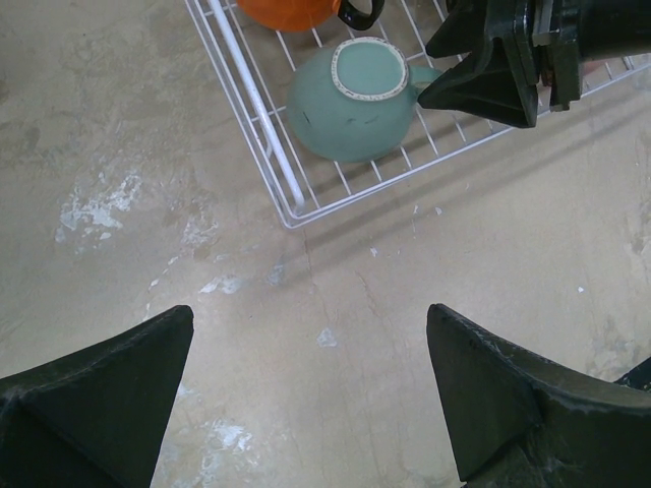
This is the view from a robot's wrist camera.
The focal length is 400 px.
What forward advance puts the fingertips level with the rack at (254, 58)?
Answer: Looks like 26.5 centimetres.
I need the approach-axis distance from the fingertips to the light blue mug.
Answer: The light blue mug is 15.3 centimetres ahead.
With a tolerance of 1.1 centimetres, is the gripper pointed at the light blue mug? True or false?
Answer: false
